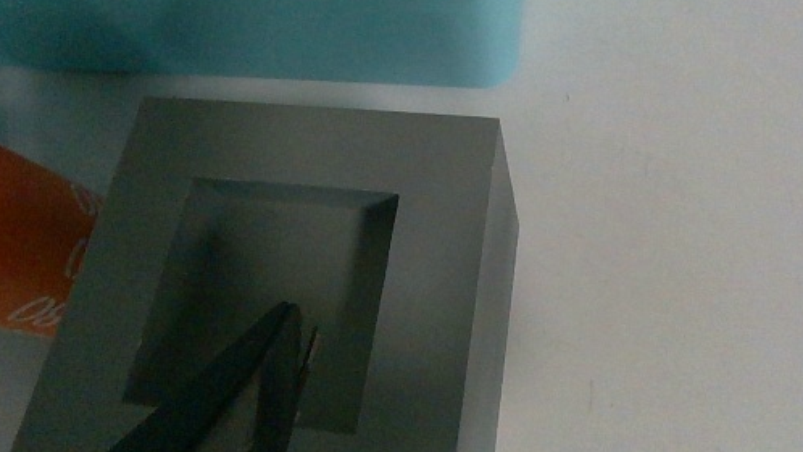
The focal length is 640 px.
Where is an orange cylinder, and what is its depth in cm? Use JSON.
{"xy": [28, 217], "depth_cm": 16.4}
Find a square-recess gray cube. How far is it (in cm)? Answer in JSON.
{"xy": [373, 220], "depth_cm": 15.2}
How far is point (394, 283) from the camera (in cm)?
13.6
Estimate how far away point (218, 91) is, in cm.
26.0
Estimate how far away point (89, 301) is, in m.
0.143
